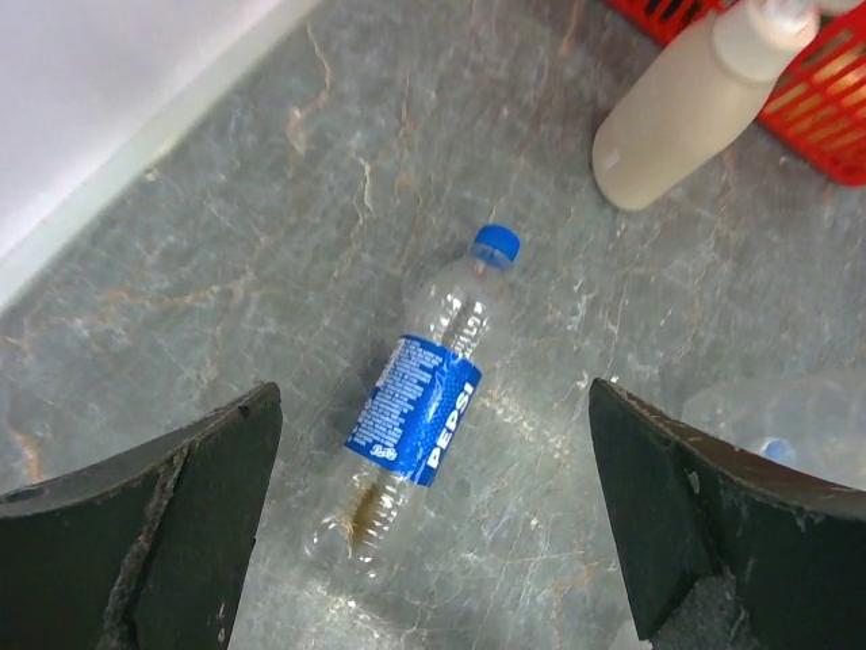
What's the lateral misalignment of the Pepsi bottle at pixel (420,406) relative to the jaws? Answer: The lateral offset of the Pepsi bottle at pixel (420,406) from the gripper fingertips is 0.010 meters to the left.
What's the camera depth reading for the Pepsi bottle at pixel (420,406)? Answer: The distance from the camera to the Pepsi bottle at pixel (420,406) is 0.304 meters.
